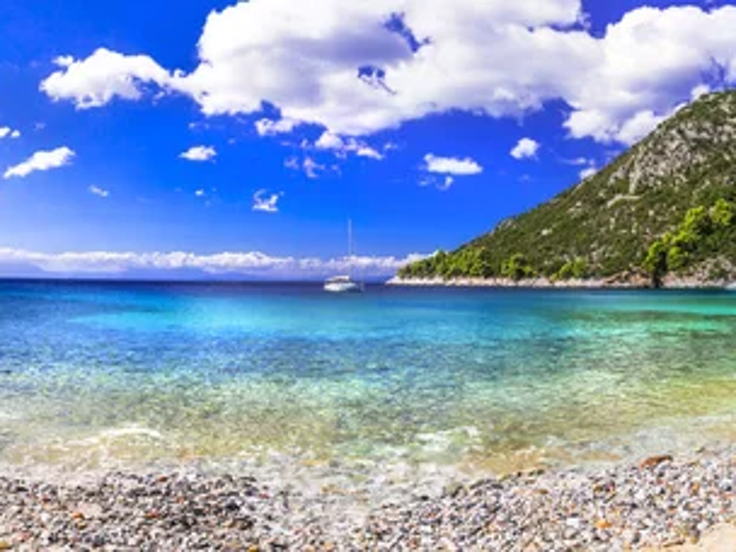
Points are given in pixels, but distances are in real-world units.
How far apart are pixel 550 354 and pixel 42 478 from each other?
24.7 m

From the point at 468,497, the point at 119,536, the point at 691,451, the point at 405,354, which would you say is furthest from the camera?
the point at 405,354

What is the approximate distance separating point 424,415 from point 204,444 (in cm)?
600

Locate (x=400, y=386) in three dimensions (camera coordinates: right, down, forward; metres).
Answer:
(1.14, 3.78, 23.90)

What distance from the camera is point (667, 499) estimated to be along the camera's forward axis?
33.6 ft

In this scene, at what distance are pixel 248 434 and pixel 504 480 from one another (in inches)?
269

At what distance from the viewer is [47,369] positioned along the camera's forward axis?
2845 centimetres

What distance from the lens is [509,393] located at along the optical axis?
22.1 meters

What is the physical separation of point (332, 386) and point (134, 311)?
59.2m

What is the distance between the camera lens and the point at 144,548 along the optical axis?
9.27 m

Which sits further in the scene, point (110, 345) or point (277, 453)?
point (110, 345)

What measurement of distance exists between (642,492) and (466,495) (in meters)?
2.82

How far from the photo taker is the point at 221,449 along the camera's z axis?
15.6 m

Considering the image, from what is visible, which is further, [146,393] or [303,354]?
[303,354]

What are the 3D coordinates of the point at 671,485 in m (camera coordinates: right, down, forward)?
(4.84, 3.34, 11.00)

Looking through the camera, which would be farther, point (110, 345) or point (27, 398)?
point (110, 345)

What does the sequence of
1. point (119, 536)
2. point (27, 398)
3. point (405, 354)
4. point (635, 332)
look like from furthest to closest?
1. point (635, 332)
2. point (405, 354)
3. point (27, 398)
4. point (119, 536)

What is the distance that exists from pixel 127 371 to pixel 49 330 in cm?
2533

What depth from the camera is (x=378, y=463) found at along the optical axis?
560 inches

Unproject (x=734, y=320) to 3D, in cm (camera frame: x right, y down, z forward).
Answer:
(2911, 358, 5466)

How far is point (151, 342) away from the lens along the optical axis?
40.2 m

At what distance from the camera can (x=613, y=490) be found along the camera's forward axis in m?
11.1

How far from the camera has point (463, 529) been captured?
9.82 meters
